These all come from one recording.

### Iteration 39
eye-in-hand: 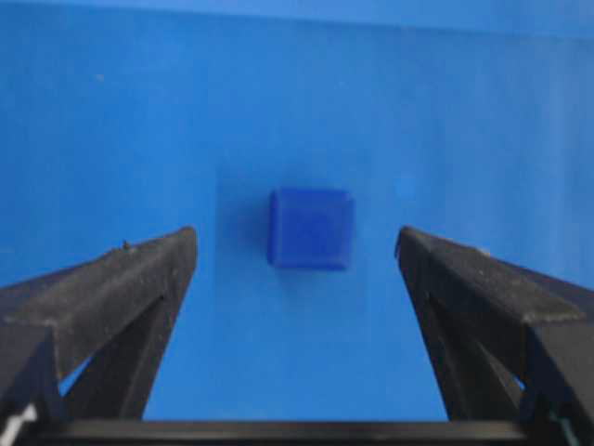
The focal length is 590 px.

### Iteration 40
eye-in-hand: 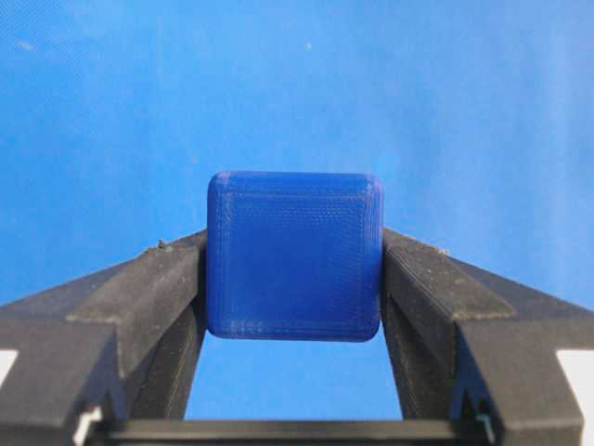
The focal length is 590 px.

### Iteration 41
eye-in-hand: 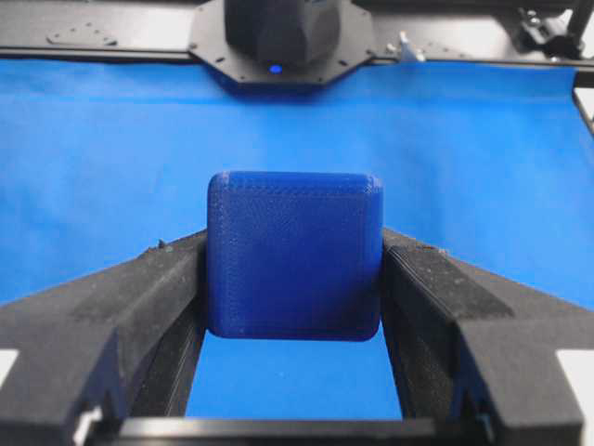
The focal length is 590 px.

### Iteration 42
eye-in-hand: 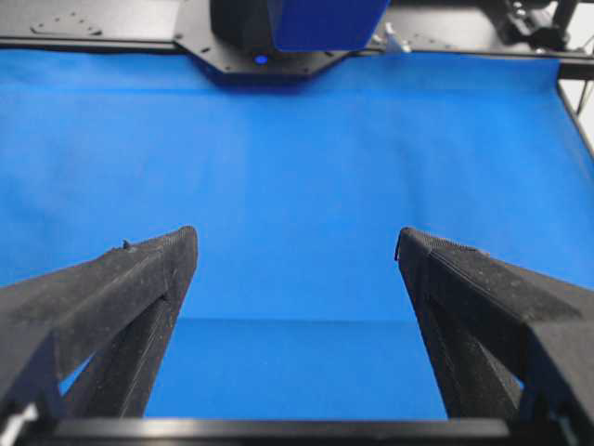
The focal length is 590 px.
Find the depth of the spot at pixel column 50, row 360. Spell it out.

nine centimetres

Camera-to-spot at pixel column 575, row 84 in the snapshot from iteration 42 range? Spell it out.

sixty-two centimetres

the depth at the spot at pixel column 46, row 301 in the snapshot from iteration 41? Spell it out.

ten centimetres

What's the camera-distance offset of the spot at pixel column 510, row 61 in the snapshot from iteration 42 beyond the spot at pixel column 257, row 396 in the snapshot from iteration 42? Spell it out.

twenty-two centimetres

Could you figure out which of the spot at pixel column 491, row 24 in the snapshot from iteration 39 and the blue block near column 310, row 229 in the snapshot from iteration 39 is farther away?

the spot at pixel column 491, row 24 in the snapshot from iteration 39

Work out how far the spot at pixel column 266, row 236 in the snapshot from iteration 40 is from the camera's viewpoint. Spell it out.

thirteen centimetres

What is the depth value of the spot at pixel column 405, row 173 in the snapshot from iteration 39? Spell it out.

thirty-one centimetres

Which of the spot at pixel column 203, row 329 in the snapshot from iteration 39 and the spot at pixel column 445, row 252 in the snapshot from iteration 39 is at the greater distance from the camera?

the spot at pixel column 203, row 329 in the snapshot from iteration 39

